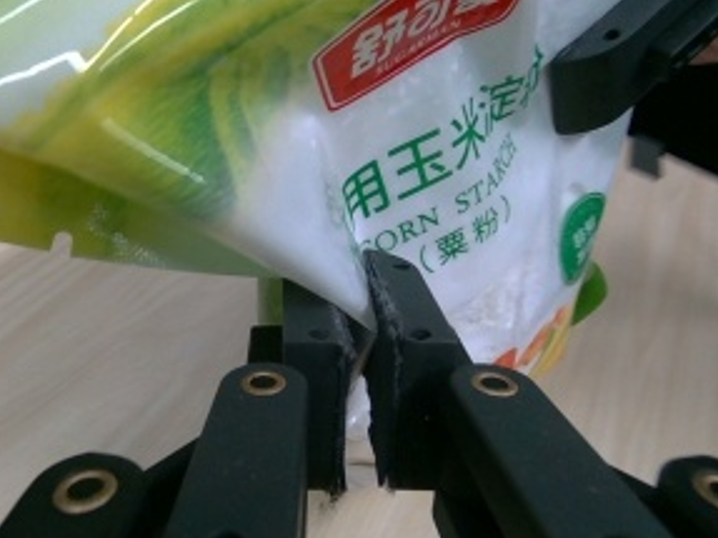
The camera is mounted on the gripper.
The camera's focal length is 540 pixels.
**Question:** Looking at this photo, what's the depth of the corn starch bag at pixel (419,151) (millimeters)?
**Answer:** Around 100 millimeters.

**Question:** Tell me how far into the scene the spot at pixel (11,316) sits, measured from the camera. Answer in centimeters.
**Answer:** Around 19.4 centimeters.

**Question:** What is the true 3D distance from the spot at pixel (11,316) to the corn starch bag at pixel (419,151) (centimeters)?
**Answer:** Around 17.6 centimeters.

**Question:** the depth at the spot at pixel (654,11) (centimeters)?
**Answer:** Around 11.6 centimeters.

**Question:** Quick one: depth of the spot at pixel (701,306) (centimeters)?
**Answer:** Around 30.7 centimeters.

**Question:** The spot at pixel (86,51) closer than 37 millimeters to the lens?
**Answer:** No.

